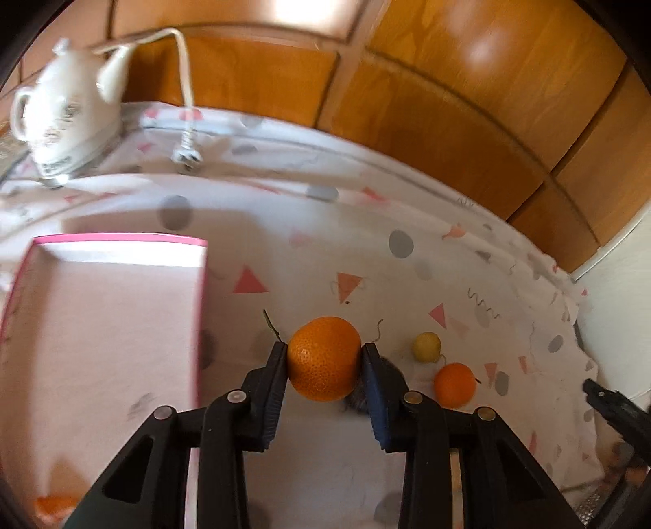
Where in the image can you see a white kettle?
[68, 109]

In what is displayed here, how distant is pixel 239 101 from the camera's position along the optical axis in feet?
0.849

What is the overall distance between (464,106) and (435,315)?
278 mm

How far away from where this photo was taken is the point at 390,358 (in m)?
0.190

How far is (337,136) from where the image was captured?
30.5cm

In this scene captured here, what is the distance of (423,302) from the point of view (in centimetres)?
23.3

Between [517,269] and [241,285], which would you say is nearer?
[241,285]

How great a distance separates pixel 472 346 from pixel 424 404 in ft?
0.668

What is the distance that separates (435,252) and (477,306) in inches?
3.35

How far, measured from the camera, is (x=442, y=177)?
333mm

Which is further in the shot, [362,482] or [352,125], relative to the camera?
[352,125]

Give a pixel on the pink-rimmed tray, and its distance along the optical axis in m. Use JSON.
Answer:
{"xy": [122, 239], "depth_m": 0.136}

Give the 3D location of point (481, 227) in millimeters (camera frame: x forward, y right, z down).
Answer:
(339, 254, -91)

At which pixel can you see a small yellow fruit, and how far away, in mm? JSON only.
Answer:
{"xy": [427, 346], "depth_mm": 187}

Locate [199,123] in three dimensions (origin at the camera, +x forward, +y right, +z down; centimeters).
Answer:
(25.0, -16.5, -21.2)

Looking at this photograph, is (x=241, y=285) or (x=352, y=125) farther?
(x=352, y=125)

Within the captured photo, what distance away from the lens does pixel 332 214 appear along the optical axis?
0.229 metres

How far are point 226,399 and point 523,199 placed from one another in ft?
1.660

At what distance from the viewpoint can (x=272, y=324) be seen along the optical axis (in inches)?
6.80

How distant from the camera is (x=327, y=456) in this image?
0.135 m

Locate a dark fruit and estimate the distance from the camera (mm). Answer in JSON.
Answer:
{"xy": [356, 403], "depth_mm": 151}
